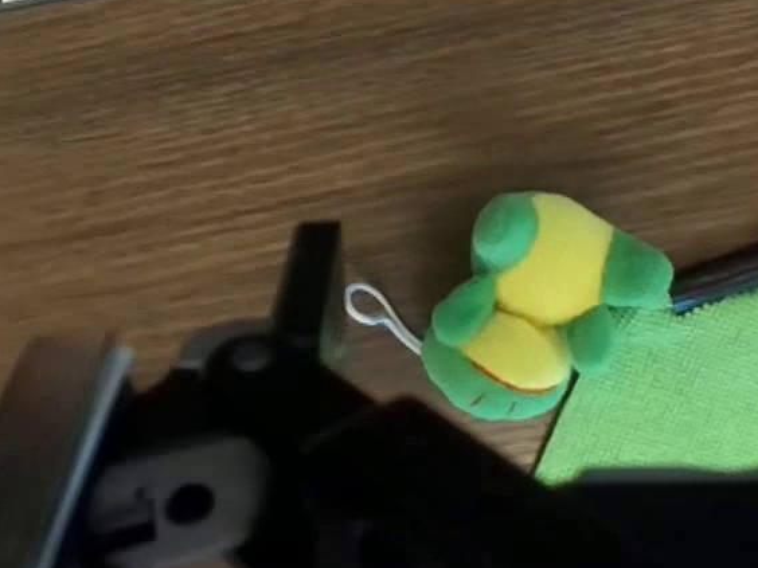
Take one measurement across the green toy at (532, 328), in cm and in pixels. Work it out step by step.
Physical span ≈ 6.5 cm
Endpoints: (480, 417), (599, 217)
Span in pixels = √((599 − 480)² + (417 − 217)²) = 233 px
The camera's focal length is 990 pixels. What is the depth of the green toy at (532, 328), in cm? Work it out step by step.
Distance from the camera = focal length × physical span ÷ span in pixels = 990 × 6.5 ÷ 233 = 27.6 cm
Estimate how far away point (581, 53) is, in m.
0.26
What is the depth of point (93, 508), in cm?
9.1
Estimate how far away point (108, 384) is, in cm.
10.7
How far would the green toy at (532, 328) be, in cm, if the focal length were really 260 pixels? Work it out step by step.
Distance from the camera = focal length × physical span ÷ span in pixels = 260 × 6.5 ÷ 233 = 7.3 cm
